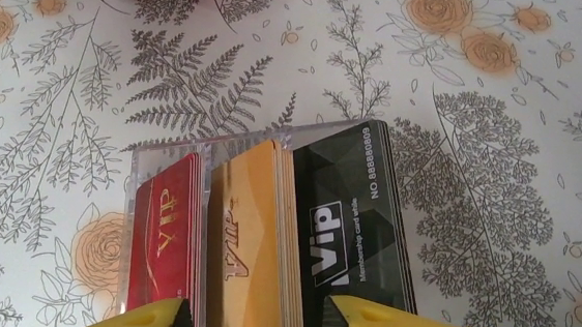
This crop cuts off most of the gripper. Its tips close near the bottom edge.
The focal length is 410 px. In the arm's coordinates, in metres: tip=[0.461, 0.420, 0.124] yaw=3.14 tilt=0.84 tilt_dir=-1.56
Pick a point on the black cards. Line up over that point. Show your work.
Black cards: pixel (354, 214)
Going straight down, the gripper lands at: (260, 322)
Gap right in the picture ≈ 0.034 m
Gap up in the picture ≈ 0.035 m
Picture right, in the arm's axes = (cos(yaw), sin(yaw)) = (cos(3.14), sin(3.14)) = (-1.000, 0.002)
Picture up, in the arm's axes = (-sin(yaw), cos(yaw)) = (-0.002, -1.000)
Move = gap right × picture right + gap up × picture up = 0.034 × (-1.000, 0.002) + 0.035 × (-0.002, -1.000) = (-0.034, -0.035) m
Goal = tip + move = (0.461, 0.420) + (-0.034, -0.035) = (0.427, 0.385) m
Length of the move = √((-0.034)² + (-0.035)²) = 0.049 m
Lined up already (within 0.02 m)? 0.049 ≥ 0.02, so no
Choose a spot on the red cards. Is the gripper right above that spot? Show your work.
Red cards: pixel (163, 236)
Going straight down, the gripper lands at: (260, 322)
Gap right in the picture ≈ -0.040 m
Gap up in the picture ≈ 0.035 m
Picture right, in the arm's axes = (cos(yaw), sin(yaw)) = (cos(3.14), sin(3.14)) = (-1.000, 0.002)
Picture up, in the arm's axes = (-sin(yaw), cos(yaw)) = (-0.002, -1.000)
Move = gap right × picture right + gap up × picture up = -0.040 × (-1.000, 0.002) + 0.035 × (-0.002, -1.000) = (0.040, -0.035) m
Goal = tip + move = (0.461, 0.420) + (0.040, -0.035) = (0.501, 0.385) m
Length of the move = √(0.040² + (-0.035)²) = 0.053 m
Lined up (within 0.02 m)? 0.053 ≥ 0.02, so no
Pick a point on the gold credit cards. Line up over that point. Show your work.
Gold credit cards: pixel (251, 266)
Going straight down, the gripper lands at: (260, 322)
Gap right in the picture ≈ -0.003 m
Gap up in the picture ≈ 0.020 m
Picture right, in the arm's axes = (cos(yaw), sin(yaw)) = (cos(3.14), sin(3.14)) = (-1.000, 0.002)
Picture up, in the arm's axes = (-sin(yaw), cos(yaw)) = (-0.002, -1.000)
Move = gap right × picture right + gap up × picture up = -0.003 × (-1.000, 0.002) + 0.020 × (-0.002, -1.000) = (0.003, -0.020) m
Goal = tip + move = (0.461, 0.420) + (0.003, -0.020) = (0.464, 0.400) m
Length of the move = √(0.003² + (-0.020)²) = 0.02022 m
Lined up already (within 0.02 m)? 0.02022 ≥ 0.02, so no
